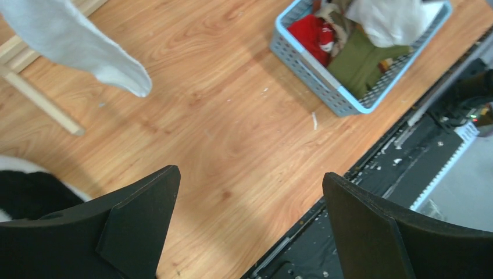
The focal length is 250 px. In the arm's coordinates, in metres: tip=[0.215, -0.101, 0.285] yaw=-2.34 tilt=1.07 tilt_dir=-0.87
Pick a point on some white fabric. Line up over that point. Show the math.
White fabric: pixel (394, 20)
Where the gripper would land: (220, 182)
Offset right in the picture ≈ 0.199 m
Offset up in the picture ≈ 0.204 m
Picture right, in the arm's axes = (cos(yaw), sin(yaw)) = (cos(-2.34), sin(-2.34)) = (-0.696, -0.718)
Picture up, in the arm's axes = (-sin(yaw), cos(yaw)) = (0.718, -0.696)
Move = offset right × picture right + offset up × picture up = 0.199 × (-0.696, -0.718) + 0.204 × (0.718, -0.696) = (0.008, -0.285) m
New position = tip + move = (0.215, -0.101) + (0.008, -0.285) = (0.223, -0.386) m
Length of the move = √(0.008² + (-0.285)²) = 0.285 m
Lined up before moving (within 0.02 m)? 0.285 ≥ 0.02, so no
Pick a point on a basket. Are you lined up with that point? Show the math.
Basket: pixel (295, 56)
Where the gripper would land: (220, 182)
Offset right in the picture ≈ 0.111 m
Offset up in the picture ≈ 0.210 m
Picture right, in the arm's axes = (cos(yaw), sin(yaw)) = (cos(-2.34), sin(-2.34)) = (-0.696, -0.718)
Picture up, in the arm's axes = (-sin(yaw), cos(yaw)) = (0.718, -0.696)
Move = offset right × picture right + offset up × picture up = 0.111 × (-0.696, -0.718) + 0.210 × (0.718, -0.696) = (0.074, -0.226) m
New position = tip + move = (0.215, -0.101) + (0.074, -0.226) = (0.289, -0.327) m
Length of the move = √(0.074² + (-0.226)²) = 0.238 m
Lined up (within 0.02 m)? 0.238 ≥ 0.02, so no
